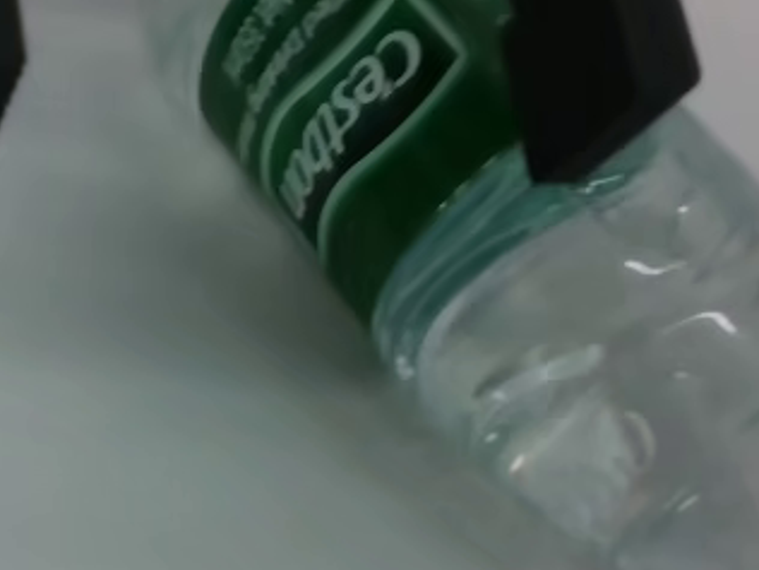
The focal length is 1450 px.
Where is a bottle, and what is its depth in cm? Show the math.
Position in the image: (625, 345)
Edge pixels: (437, 429), (720, 148)
Span in the image = √((720 − 437)² + (429 − 148)²) = 399 px
Physical span ≈ 5.8 cm
Distance from the camera = focal length × physical span / span in the image = 1450 × 5.8 / 399 = 21.1 cm
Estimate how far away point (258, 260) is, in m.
0.264
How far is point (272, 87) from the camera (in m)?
0.231
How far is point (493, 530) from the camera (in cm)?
24.0
